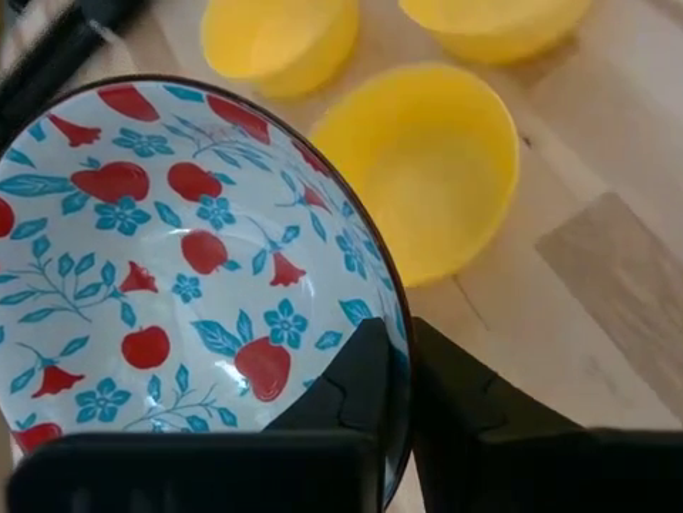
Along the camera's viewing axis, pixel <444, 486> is 0.07m out.
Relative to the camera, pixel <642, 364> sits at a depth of 0.20m.
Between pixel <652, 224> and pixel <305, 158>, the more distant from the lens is pixel <652, 224>.
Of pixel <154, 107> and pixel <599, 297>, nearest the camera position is pixel <154, 107>.
